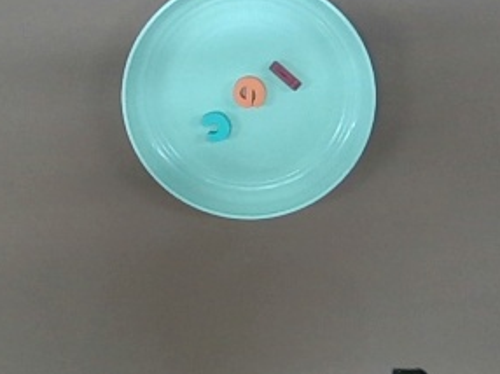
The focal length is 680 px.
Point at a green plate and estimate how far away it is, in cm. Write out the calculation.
Position in the image: (291, 147)
Edges: (123, 96), (375, 96)
Apparent size = 375 - 123 = 252 px
True size: about 19.6 cm
Depth = focal length * true size / apparent size = 680 * 19.6 / 252 = 52.9 cm
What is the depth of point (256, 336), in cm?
62.1
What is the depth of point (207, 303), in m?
0.612
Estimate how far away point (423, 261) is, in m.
0.596
